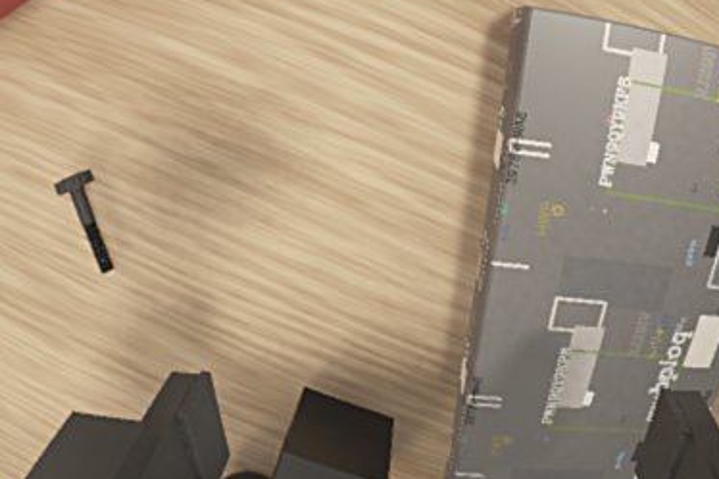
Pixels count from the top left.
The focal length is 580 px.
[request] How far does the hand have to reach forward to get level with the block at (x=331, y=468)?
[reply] 4.6 centimetres along the approach axis.
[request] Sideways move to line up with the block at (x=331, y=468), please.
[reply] For the block at (x=331, y=468): 3.5 centimetres to the left.
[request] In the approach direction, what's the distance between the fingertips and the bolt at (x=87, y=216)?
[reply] About 7.3 centimetres, forward only.
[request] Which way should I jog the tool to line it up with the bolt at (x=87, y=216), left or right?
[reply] Left.
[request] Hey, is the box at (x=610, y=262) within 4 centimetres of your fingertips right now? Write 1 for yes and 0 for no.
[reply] 0
